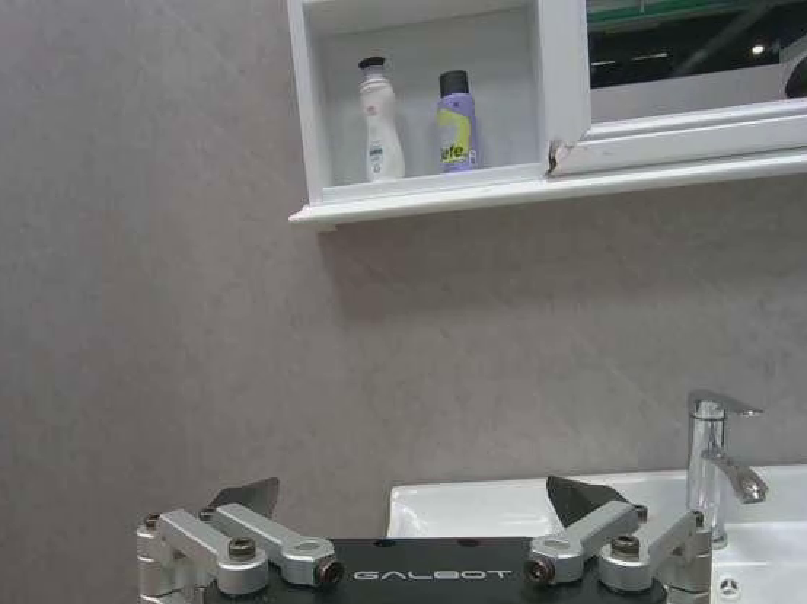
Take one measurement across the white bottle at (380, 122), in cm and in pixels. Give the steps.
True size ≈ 14.7 cm
Edge pixels: (373, 57), (387, 180)
Size in pixels = sqrt((387 - 373)^2 + (180 - 57)^2) = 124 px
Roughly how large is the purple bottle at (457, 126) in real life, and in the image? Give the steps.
True size ≈ 11.4 cm
Edge pixels: (451, 72), (462, 169)
Size in pixels = sqrt((462 - 451)^2 + (169 - 72)^2) = 98 px
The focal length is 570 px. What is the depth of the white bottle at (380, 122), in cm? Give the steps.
Depth = focal length * true size / size in pixels = 570 * 14.7 / 124 = 67.6 cm
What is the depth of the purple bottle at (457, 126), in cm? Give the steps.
Depth = focal length * true size / size in pixels = 570 * 11.4 / 98 = 66.3 cm
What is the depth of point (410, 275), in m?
0.77
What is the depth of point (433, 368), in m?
0.79
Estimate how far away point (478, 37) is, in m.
0.72
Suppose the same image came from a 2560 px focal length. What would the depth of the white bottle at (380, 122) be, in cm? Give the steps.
Depth = focal length * true size / size in pixels = 2560 * 14.7 / 124 = 303.5 cm
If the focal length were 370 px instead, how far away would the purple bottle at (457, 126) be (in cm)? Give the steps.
Depth = focal length * true size / size in pixels = 370 * 11.4 / 98 = 43.0 cm
